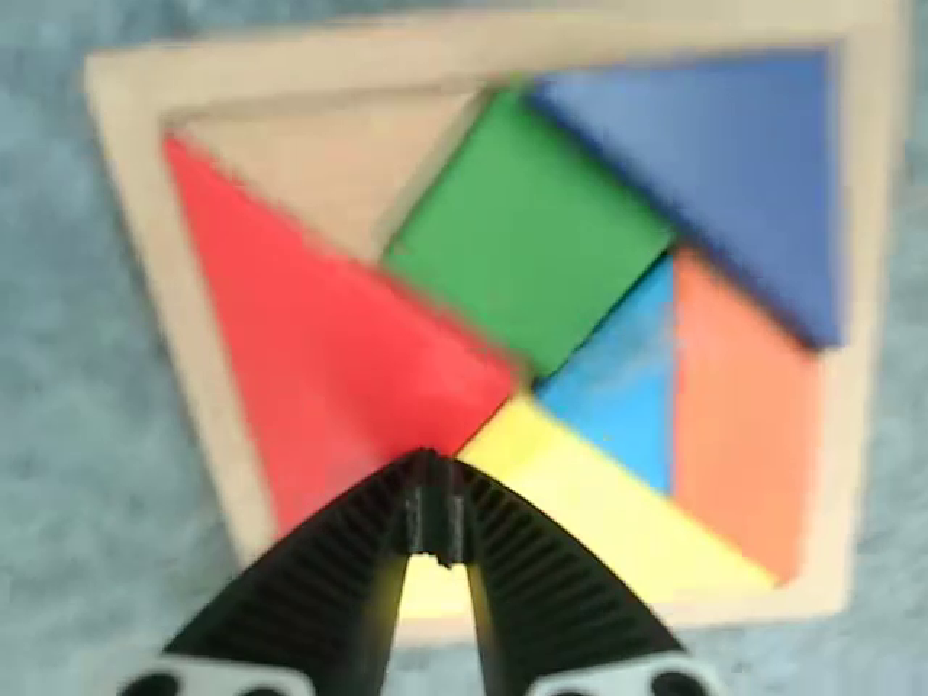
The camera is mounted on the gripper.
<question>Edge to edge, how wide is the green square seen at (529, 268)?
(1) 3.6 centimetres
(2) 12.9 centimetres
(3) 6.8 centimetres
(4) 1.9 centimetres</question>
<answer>1</answer>
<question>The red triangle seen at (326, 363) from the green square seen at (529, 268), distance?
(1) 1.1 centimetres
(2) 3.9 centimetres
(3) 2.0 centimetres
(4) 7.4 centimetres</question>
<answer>2</answer>
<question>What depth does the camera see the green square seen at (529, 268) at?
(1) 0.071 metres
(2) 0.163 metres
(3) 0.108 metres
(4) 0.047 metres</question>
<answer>3</answer>
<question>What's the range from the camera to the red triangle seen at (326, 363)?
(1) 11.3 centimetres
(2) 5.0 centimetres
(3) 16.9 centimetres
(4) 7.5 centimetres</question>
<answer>1</answer>
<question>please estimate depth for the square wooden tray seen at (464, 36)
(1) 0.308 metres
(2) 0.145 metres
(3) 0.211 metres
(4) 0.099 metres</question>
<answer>4</answer>
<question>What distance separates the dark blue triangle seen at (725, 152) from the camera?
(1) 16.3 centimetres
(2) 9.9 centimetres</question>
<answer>2</answer>
